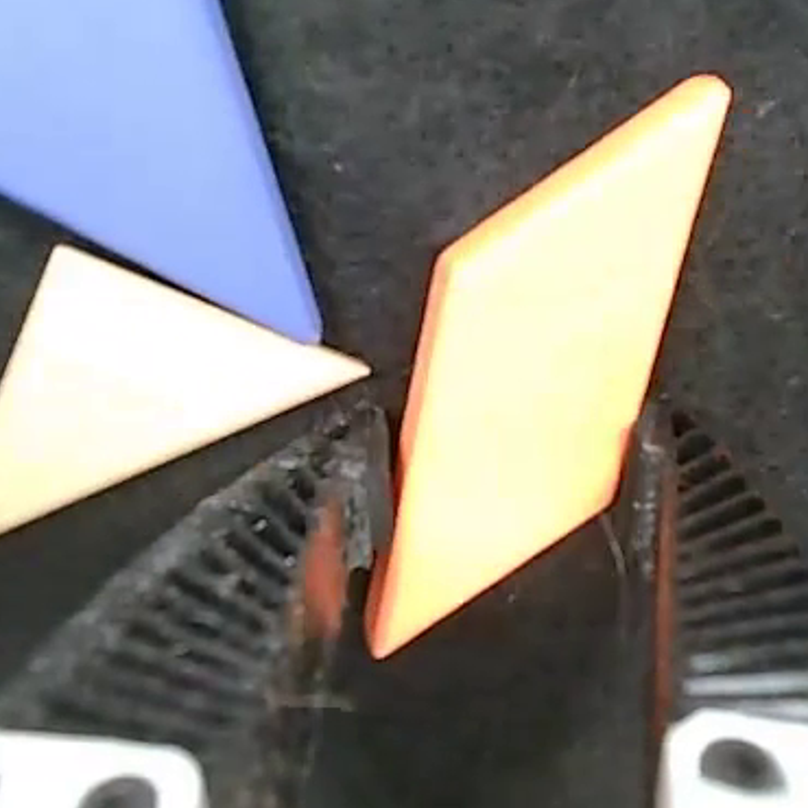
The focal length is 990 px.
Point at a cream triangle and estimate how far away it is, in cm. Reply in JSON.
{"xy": [125, 389], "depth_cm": 11.2}
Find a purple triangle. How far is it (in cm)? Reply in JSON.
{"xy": [73, 60], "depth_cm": 9.8}
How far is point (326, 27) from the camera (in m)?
0.107
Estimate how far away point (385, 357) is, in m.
0.118
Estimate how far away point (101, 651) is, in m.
0.088
